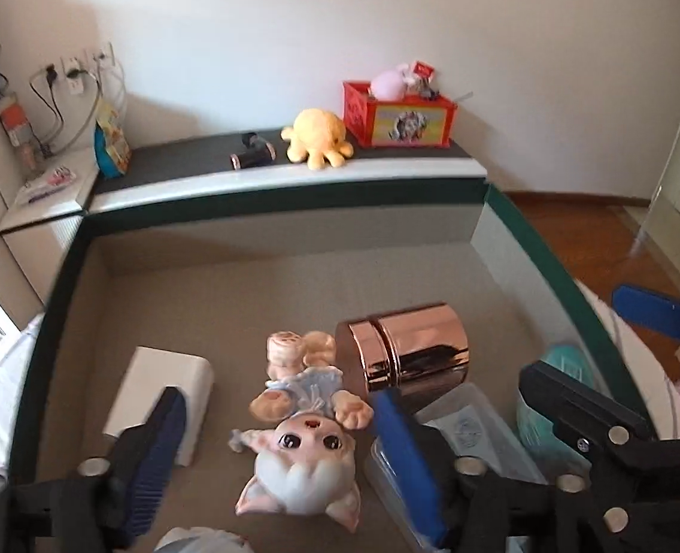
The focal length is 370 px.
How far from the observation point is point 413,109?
3.470 ft

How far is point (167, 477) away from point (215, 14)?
1.18 meters

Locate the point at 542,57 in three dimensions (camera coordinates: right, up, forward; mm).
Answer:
(933, 953, 1228)

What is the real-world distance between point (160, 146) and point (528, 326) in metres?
1.18

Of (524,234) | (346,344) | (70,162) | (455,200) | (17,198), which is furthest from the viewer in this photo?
(70,162)

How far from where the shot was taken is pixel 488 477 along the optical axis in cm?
7.3

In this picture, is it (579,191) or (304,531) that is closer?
(304,531)

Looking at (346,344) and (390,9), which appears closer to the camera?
(346,344)

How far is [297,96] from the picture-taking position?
1.12 meters

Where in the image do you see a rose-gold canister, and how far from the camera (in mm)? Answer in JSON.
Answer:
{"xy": [407, 353], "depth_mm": 152}

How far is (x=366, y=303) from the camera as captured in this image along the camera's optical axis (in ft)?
0.75

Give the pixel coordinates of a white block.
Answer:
(166, 379)

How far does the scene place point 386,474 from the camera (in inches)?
5.22

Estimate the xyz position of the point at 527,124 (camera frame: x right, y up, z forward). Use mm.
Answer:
(895, 703, 1457)

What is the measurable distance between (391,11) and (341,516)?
1.32 metres

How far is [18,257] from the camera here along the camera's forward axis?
29.76 inches

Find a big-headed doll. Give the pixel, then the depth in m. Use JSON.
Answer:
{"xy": [305, 443], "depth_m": 0.127}

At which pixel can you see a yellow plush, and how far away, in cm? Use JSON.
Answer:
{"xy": [317, 136], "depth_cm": 94.6}

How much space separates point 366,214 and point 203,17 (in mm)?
1027

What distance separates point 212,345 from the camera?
194 mm

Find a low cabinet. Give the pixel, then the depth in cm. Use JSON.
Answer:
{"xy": [287, 172], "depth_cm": 93.6}

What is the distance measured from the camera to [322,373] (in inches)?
5.87

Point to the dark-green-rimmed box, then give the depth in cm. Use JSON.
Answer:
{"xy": [66, 274], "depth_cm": 15.9}
